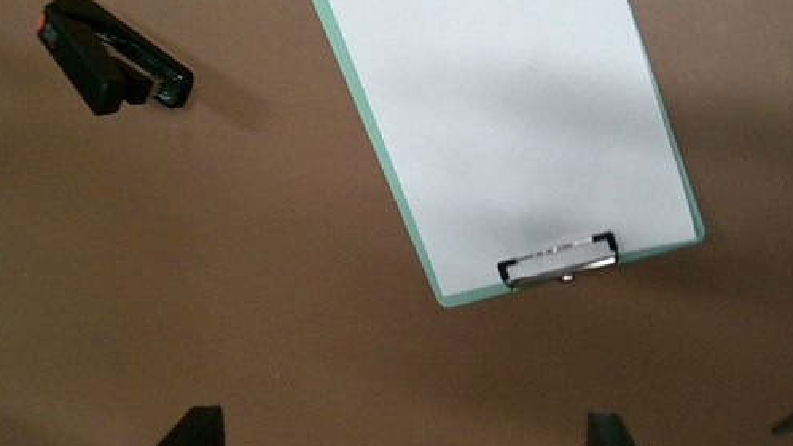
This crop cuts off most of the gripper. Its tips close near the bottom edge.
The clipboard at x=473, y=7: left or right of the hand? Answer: right
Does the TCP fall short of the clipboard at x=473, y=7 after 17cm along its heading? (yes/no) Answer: yes
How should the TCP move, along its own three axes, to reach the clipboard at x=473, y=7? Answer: right: 3.0cm, then up: 16.7cm, then forward: 30.6cm
